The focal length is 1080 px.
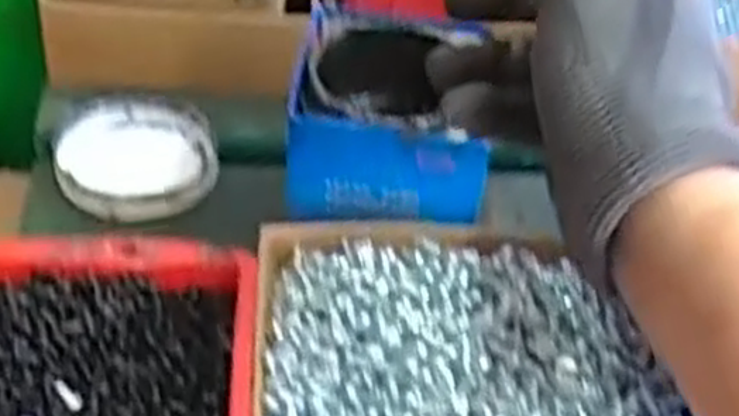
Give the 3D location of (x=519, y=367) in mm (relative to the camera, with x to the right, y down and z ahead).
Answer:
(63, 67, 454)

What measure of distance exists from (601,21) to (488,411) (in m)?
0.190

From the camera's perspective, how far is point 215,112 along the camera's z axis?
64.2 cm

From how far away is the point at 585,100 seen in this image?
0.960ft

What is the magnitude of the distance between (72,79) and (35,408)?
27.3 cm

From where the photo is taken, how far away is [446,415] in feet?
1.412

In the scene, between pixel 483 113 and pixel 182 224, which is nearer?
pixel 483 113

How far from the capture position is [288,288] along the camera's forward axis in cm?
47.0

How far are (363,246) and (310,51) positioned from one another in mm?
96

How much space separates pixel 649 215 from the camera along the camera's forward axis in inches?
11.16

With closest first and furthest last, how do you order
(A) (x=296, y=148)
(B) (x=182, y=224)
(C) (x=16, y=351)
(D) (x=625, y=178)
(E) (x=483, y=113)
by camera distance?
(D) (x=625, y=178) → (E) (x=483, y=113) → (C) (x=16, y=351) → (A) (x=296, y=148) → (B) (x=182, y=224)

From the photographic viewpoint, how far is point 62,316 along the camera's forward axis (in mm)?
443

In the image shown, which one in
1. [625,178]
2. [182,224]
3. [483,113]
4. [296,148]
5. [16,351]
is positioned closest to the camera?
[625,178]

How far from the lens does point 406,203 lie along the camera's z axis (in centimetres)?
49.8

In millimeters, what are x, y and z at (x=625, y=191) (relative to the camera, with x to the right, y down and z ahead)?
(67, -4, 283)

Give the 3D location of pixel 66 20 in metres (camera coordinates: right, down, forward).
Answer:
(-0.174, -0.108, 0.627)

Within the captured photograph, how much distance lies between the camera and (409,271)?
1.581ft

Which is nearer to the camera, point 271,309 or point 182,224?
point 271,309

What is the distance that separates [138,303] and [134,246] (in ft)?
0.093

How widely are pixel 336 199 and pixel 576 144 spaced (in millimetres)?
218

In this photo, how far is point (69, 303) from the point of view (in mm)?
447

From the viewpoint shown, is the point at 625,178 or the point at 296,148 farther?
the point at 296,148

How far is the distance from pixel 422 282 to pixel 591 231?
189mm
